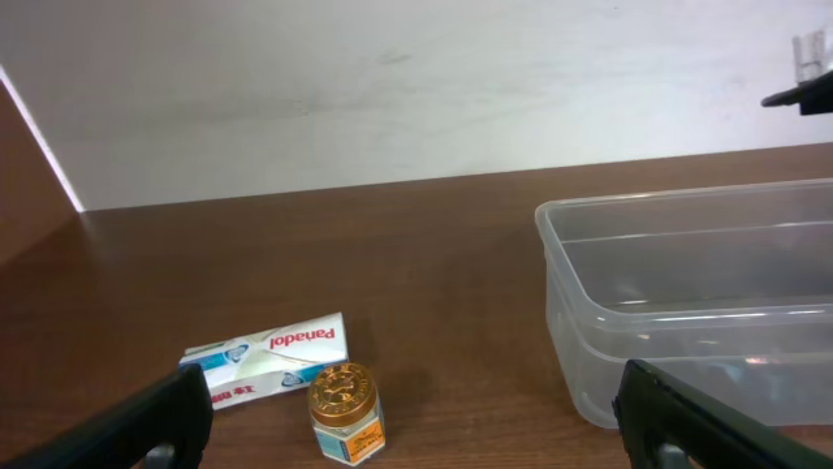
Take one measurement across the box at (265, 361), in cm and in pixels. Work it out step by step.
True size ≈ 4.5 cm
Edges: (259, 333), (273, 394)
Size in the image = √((273 - 259)² + (394 - 333)²) = 63 px
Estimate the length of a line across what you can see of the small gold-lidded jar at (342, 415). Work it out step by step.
True size ≈ 4.0 cm
Edges: (312, 422), (381, 407)
Size in the image = √((381 - 312)² + (422 - 407)²) = 71 px
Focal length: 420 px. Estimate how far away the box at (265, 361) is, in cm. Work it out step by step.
Distance from the camera = focal length × true size / size in the image = 420 × 4.5 / 63 = 30.0 cm
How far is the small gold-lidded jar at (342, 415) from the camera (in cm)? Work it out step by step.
Distance from the camera = focal length × true size / size in the image = 420 × 4.0 / 71 = 23.7 cm
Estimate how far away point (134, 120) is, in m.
0.593
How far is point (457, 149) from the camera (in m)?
0.608
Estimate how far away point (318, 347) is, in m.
0.305
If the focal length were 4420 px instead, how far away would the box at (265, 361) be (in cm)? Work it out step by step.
Distance from the camera = focal length × true size / size in the image = 4420 × 4.5 / 63 = 315.7 cm
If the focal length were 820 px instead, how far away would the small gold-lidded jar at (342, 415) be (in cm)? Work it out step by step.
Distance from the camera = focal length × true size / size in the image = 820 × 4.0 / 71 = 46.2 cm
